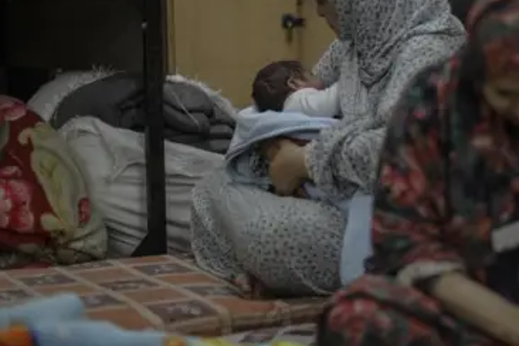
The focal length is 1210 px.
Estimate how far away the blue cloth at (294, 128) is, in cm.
236.9
